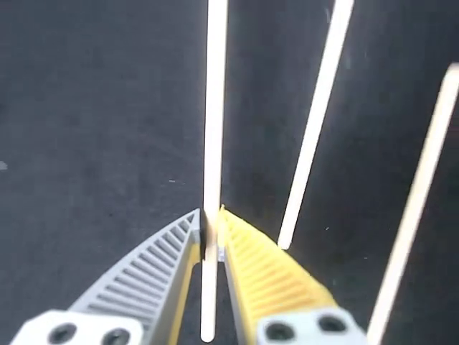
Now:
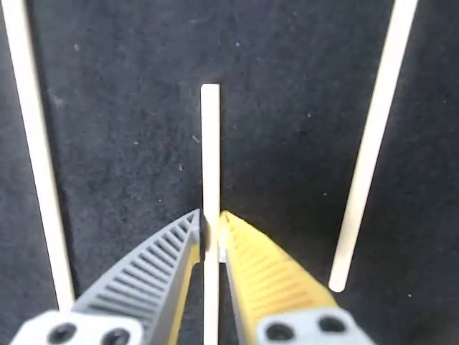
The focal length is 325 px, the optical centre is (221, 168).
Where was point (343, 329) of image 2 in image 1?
on the gripper
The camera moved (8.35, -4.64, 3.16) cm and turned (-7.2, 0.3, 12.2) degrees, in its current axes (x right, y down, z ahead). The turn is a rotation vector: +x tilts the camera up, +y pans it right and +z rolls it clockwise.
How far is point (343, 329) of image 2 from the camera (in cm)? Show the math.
Same point in image 1: it moves with the camera, so can't triangulate
Depth ≈ 7.4 cm
